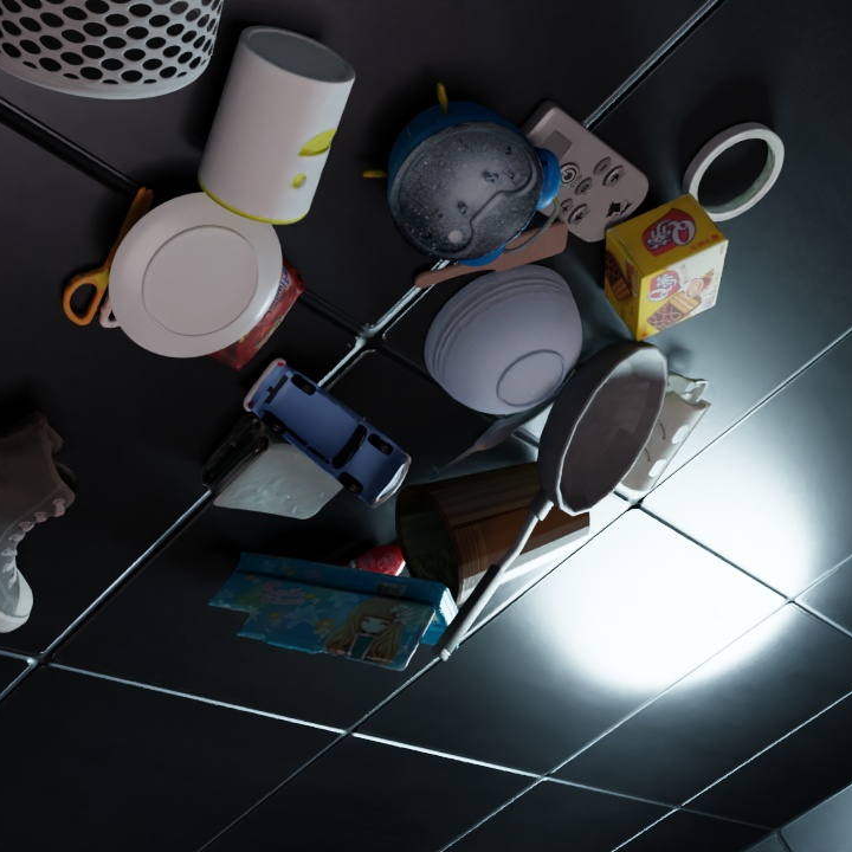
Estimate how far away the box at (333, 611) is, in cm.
106.7
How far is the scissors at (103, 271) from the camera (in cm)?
81.7
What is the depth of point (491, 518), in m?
1.06
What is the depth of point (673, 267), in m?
0.94
